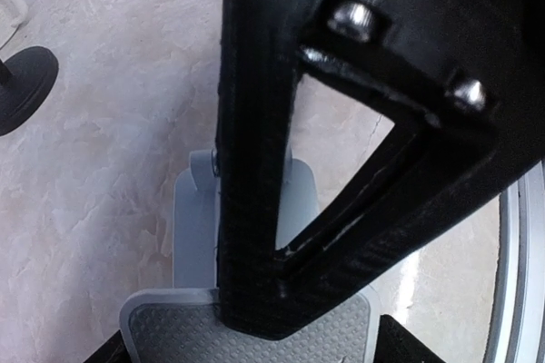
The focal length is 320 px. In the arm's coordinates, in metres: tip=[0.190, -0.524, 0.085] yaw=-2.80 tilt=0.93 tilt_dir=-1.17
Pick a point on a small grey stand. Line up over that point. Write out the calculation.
Small grey stand: pixel (184, 353)
Spot straight below the gripper: (259, 336)
Offset right in the picture ≈ -0.017 m
Offset up in the picture ≈ -0.005 m
Picture right, in the arm's axes = (cos(yaw), sin(yaw)) = (cos(-2.80), sin(-2.80)) = (-0.942, -0.335)
Picture up, in the arm's axes = (-sin(yaw), cos(yaw)) = (0.335, -0.942)
Move = offset right · picture right + offset up · picture up = -0.017 · (-0.942, -0.335) + (-0.005) · (0.335, -0.942) = (0.014, 0.010) m
Target = tip + move = (0.190, -0.524) + (0.014, 0.010) = (0.204, -0.514) m
Distance to move = √(0.014² + 0.010²) = 0.017 m
Lined up before the move (within 0.02 m)? 0.017 < 0.02, so yes
